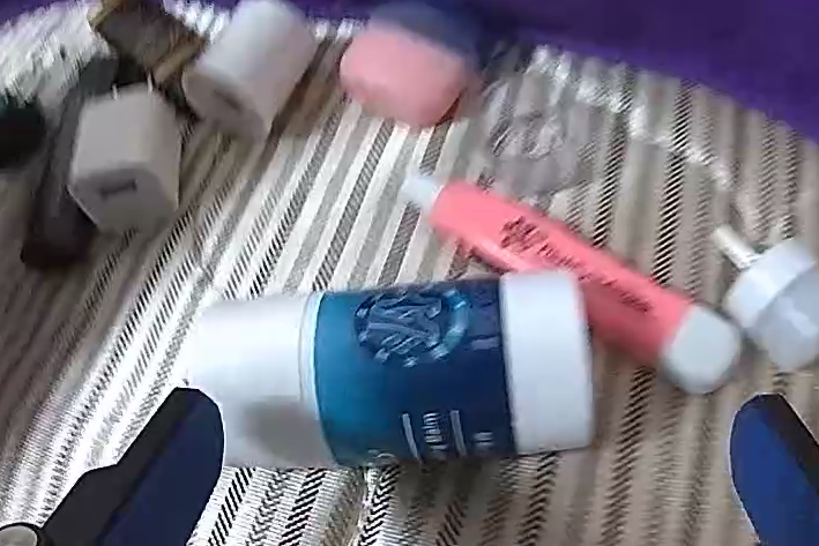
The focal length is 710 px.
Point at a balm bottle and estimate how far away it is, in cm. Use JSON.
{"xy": [434, 368], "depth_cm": 12.9}
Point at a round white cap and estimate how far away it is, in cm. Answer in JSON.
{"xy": [543, 306], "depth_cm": 13.3}
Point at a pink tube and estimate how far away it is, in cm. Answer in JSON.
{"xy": [652, 321], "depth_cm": 15.2}
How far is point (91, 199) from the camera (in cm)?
18.8
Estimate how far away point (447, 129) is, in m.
0.204
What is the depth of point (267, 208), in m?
0.199
